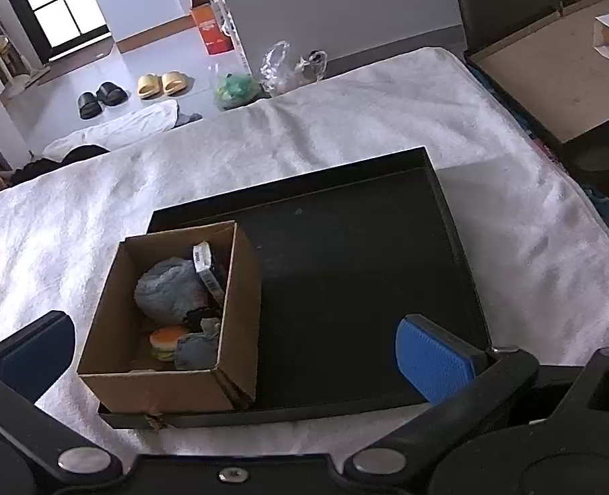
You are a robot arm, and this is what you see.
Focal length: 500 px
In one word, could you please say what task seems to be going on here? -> Sorting
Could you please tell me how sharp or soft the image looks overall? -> Slightly soft but clear enough
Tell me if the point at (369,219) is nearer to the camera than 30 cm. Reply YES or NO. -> NO
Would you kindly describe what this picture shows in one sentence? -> A gripper with blue pads is held over a black tray on a pale, fluffy cover, with an open cardboard box of small items at the tray's left side and footwear and plastic bags on the floor behind.
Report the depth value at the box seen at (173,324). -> Roughly 53.7 cm
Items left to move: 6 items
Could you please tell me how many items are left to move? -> There are 6 items left to move.
